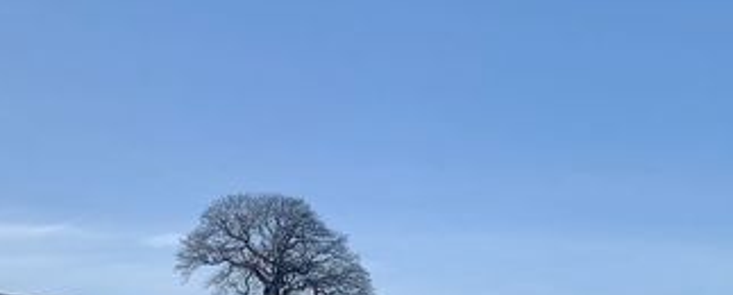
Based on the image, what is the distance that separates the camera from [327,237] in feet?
224

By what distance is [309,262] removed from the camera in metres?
67.1

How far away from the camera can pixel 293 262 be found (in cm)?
6684

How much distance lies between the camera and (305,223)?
222ft

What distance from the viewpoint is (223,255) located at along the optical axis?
66998 millimetres

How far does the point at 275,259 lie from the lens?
66.7 meters

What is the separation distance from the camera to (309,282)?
6709 cm

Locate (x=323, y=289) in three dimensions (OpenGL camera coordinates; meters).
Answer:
(-2.09, -6.84, -67.20)

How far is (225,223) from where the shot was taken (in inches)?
2655

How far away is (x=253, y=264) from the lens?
219ft

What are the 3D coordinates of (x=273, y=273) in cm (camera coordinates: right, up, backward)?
(-448, -607, -6697)
